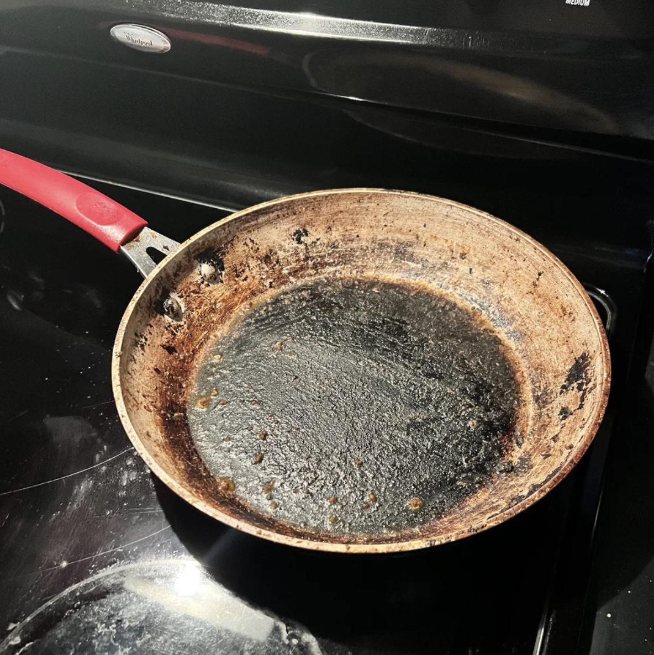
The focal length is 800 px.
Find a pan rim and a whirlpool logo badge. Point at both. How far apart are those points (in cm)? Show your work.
Pan rim: at (343, 545), depth ≈ 46.4 cm
Whirlpool logo badge: at (141, 38), depth ≈ 59.2 cm
Offset in the image plane ≈ 37.2 cm
Depth offset = 59.2 - 46.4 = 12.8 cm
Total distance = √(offset in the image plane² + depth offset²) = √(37.2² + 12.8²) = 39.3 cm
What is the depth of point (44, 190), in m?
0.620
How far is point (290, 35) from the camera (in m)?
0.550
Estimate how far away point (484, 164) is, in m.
0.615
